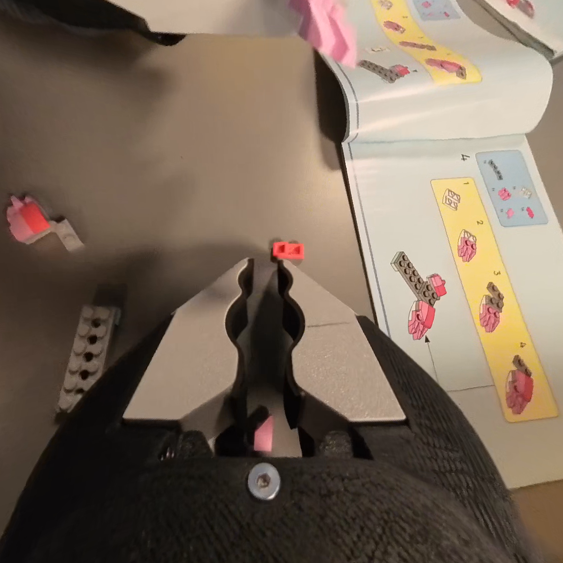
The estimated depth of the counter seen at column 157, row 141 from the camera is 17.2 centimeters.
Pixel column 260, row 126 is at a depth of 18.4 centimeters.
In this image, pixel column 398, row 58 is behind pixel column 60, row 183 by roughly 3.1 centimeters.
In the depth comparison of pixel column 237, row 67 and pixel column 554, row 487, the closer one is pixel column 554, row 487.
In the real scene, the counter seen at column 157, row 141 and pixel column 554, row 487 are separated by 27.9 centimeters, point to point.
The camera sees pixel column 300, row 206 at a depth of 16.9 centimeters.
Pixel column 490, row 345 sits 15.5 centimeters from the camera.
